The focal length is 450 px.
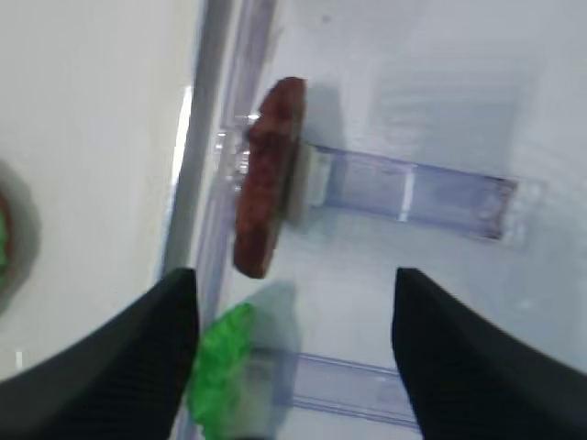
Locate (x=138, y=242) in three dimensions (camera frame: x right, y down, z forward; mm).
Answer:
(-94, 22, 269)

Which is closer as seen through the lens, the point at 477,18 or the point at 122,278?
the point at 477,18

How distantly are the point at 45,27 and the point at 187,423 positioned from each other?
249 mm

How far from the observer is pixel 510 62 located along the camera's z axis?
0.239 metres

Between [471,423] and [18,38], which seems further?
[18,38]

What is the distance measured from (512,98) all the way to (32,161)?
0.274 meters

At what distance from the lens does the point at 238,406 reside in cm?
22.4

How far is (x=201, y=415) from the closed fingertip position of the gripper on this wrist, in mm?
106

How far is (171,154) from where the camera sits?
259mm

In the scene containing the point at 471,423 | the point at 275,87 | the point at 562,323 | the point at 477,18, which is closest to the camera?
the point at 471,423

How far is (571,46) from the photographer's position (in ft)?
0.772

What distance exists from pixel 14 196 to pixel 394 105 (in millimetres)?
229

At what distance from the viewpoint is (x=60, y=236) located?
0.272 meters

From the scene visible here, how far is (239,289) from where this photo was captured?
0.274 metres

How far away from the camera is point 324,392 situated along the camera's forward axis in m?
0.281

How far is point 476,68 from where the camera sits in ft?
0.791

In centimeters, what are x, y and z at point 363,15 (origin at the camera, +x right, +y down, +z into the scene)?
(3.6, -10.2, 24.1)

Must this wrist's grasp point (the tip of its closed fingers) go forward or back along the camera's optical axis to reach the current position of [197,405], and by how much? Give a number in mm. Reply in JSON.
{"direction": "forward", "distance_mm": 76}

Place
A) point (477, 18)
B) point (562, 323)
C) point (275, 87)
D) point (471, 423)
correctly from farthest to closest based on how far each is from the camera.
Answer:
point (562, 323), point (477, 18), point (275, 87), point (471, 423)

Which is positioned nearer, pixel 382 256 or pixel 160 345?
pixel 160 345

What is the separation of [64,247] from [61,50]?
4.49 inches

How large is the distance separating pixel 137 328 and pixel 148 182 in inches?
7.46

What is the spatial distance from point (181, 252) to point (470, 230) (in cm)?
17.0

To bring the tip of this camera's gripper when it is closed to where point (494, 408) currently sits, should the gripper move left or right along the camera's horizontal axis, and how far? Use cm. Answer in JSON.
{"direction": "right", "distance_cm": 3.0}

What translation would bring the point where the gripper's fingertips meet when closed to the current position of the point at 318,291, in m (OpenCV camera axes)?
(0.014, 0.027, 0.147)

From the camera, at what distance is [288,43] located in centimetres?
24.7

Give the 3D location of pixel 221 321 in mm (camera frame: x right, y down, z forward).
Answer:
(-44, 68, 264)
